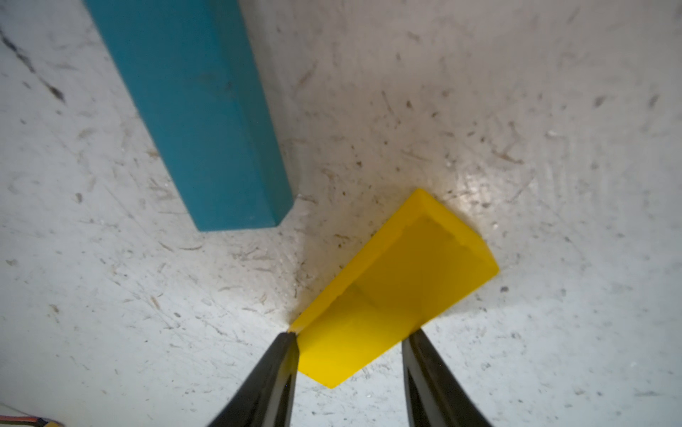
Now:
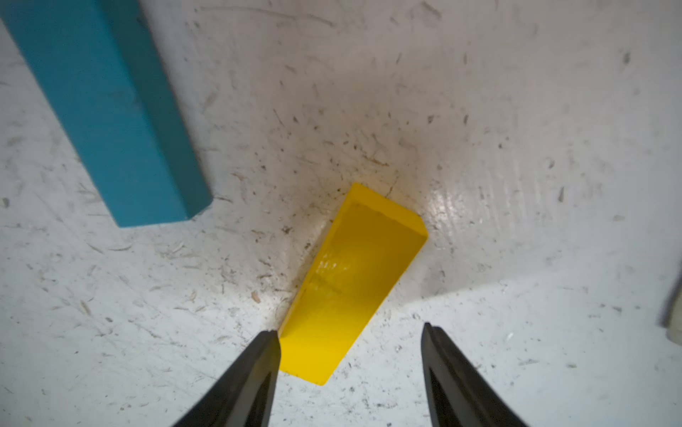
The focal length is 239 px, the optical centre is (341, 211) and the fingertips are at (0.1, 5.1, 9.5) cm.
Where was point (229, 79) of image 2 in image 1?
[331, 54]
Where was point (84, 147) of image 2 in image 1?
[166, 144]
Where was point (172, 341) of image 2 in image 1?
[238, 339]
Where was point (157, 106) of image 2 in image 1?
[244, 89]
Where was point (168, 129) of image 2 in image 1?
[254, 119]
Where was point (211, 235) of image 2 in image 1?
[289, 238]
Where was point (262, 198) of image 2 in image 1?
[353, 199]
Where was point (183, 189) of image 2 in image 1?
[269, 191]
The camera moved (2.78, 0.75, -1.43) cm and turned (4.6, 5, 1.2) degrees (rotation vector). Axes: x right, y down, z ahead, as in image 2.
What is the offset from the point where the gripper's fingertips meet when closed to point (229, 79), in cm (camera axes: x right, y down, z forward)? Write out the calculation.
Same point in image 1: (331, 54)
Lens distortion: small
Corrected for the turn = (331, 54) rotated by (-4.6, -5, -1.2) degrees = (308, 80)
Disparity in x = 308 − 229 = 79 px
Pixels from centre = 308 − 341 = -33 px
Depth = (focal length × move right − pixels from centre × move ahead) / disparity = (239 × 2.78 − (-33) × (-1.43)) / 79 = (664.42 − 47.19) / 79 = 617.23 / 79 = 7.8 cm
Right of the camera ≈ -3.6 cm
Down from the camera ≈ -4.0 cm
From the fingertips = (right, down, depth) − fingertips = (-3.6, -4.0, 7.8) − (0.1, 5.1, 9.5) = (-3.7, -9.1, -1.7) cm
Between the fingers? no
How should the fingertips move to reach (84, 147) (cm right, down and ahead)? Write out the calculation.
Same point in image 1: (166, 144)
Lens distortion: small
Corrected for the turn = (166, 144) rotated by (-4.6, -5, -1.2) degrees = (134, 164)
Disparity in x = 134 − 84 = 50 px
Pixels from centre = 134 − 341 = -207 px
Depth = (focal length × move right − pixels from centre × move ahead) / disparity = (239 × 2.78 − (-207) × (-1.43)) / 50 = (664.42 − 296.01) / 50 = 368.41 / 50 = 7.4 cm
Right of the camera ≈ -7.9 cm
Down from the camera ≈ -1.8 cm
From the fingertips = (right, down, depth) − fingertips = (-7.9, -1.8, 7.4) − (0.1, 5.1, 9.5) = (-8.0, -6.9, -2.1) cm
Between the fingers? no
